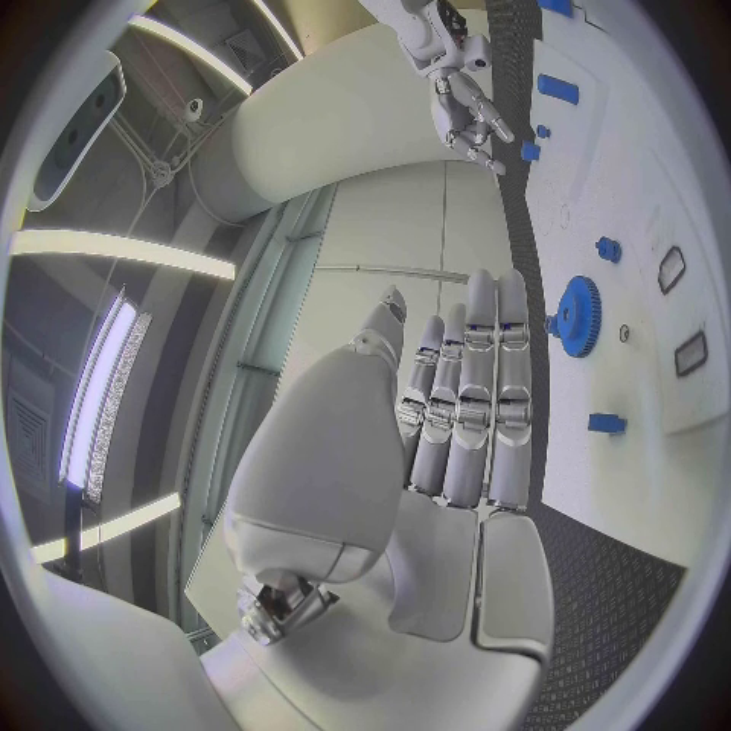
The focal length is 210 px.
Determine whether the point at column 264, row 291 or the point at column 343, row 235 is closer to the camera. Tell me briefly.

The point at column 343, row 235, I think.

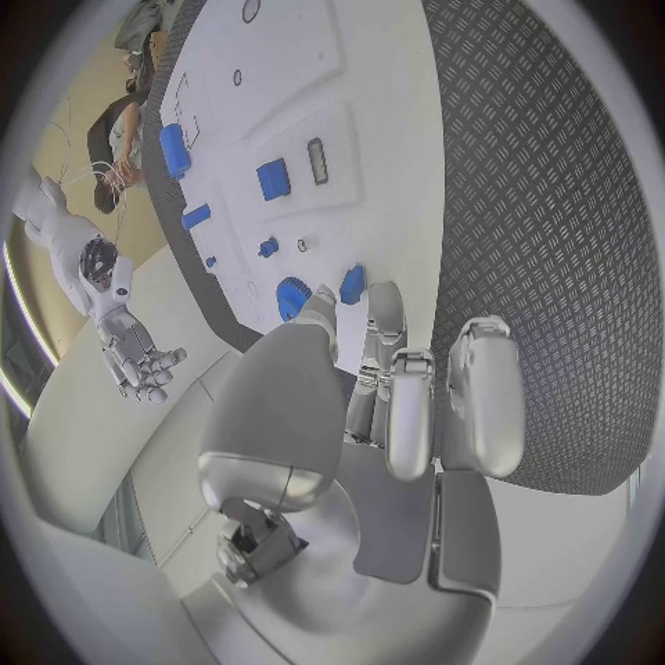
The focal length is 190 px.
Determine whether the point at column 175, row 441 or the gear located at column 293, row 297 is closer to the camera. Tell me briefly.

The gear located at column 293, row 297, I think.

